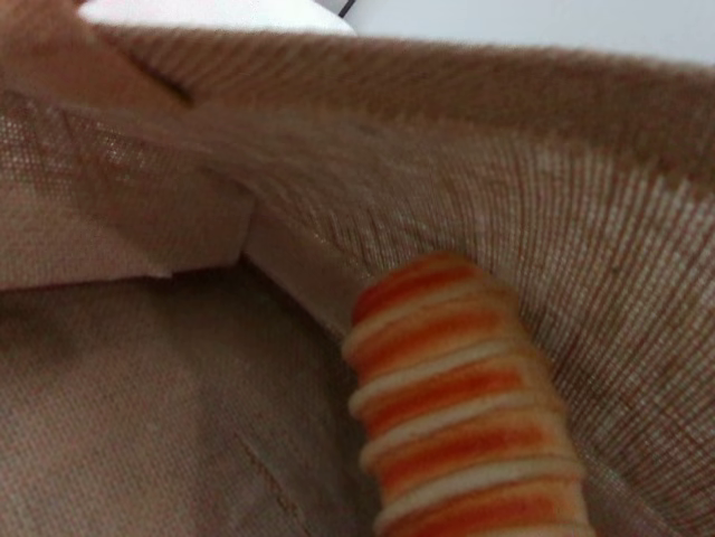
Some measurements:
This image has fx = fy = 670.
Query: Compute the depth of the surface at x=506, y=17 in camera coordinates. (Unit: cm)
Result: 56.2 centimeters.
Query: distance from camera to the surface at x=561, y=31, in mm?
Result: 512 millimeters.
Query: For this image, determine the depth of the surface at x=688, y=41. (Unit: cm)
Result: 42.8 centimeters.
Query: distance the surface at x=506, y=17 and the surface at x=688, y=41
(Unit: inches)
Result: 6.8 inches.
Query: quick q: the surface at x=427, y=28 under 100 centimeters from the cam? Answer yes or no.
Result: Yes.
